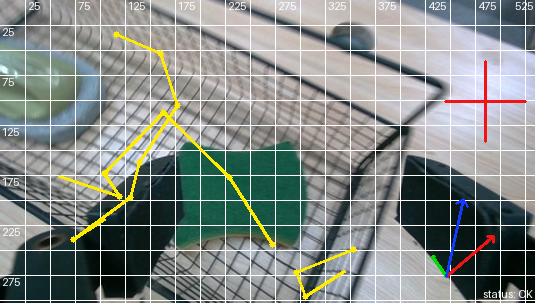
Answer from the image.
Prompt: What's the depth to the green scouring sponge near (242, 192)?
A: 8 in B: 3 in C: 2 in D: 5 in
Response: A

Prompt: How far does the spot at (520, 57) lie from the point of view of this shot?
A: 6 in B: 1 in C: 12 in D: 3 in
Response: C

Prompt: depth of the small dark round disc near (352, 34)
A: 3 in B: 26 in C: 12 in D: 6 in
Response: C

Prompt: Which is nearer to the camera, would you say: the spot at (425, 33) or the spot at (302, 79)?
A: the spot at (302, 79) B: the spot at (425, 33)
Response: A

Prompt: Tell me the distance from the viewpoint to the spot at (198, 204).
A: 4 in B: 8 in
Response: B

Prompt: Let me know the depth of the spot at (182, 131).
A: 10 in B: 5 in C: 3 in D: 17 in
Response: A

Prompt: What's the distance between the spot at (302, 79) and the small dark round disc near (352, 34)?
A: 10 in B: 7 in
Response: B

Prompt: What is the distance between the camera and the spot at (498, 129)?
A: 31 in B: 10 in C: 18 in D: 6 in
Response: B

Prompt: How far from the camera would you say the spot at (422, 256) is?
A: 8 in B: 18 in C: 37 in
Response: A

